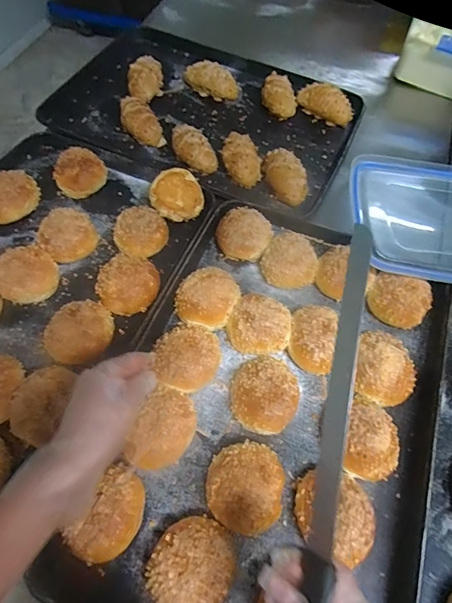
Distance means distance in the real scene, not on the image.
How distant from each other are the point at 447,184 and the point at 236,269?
448 millimetres

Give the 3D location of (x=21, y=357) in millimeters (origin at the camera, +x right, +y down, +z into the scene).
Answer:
(-292, 79, 537)

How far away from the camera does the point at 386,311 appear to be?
557mm

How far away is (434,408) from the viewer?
483 millimetres

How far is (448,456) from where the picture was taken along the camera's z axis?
1.572 ft

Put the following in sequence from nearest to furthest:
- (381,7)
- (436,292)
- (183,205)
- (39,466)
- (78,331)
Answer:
1. (39,466)
2. (78,331)
3. (436,292)
4. (183,205)
5. (381,7)

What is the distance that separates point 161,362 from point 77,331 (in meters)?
0.125

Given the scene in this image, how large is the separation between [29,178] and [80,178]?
9.0 cm

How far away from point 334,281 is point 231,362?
0.200m

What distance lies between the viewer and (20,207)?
64.6 centimetres

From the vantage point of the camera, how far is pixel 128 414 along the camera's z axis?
1.147 ft

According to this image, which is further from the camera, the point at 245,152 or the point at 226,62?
the point at 226,62

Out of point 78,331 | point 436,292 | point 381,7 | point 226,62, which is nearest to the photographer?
point 78,331

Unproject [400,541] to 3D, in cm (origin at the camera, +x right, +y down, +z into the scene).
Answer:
(20.1, 27.7, 43.6)

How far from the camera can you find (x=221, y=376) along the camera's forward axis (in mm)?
535

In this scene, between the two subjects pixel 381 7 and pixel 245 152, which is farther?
pixel 381 7

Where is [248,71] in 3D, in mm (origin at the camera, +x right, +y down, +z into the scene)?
(53, -539, 882)

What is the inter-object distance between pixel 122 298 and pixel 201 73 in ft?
1.888

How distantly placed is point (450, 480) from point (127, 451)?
0.396 m

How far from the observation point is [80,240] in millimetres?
603

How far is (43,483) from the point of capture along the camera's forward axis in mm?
294

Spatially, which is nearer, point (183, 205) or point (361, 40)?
point (183, 205)

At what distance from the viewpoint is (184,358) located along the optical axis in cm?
49.3
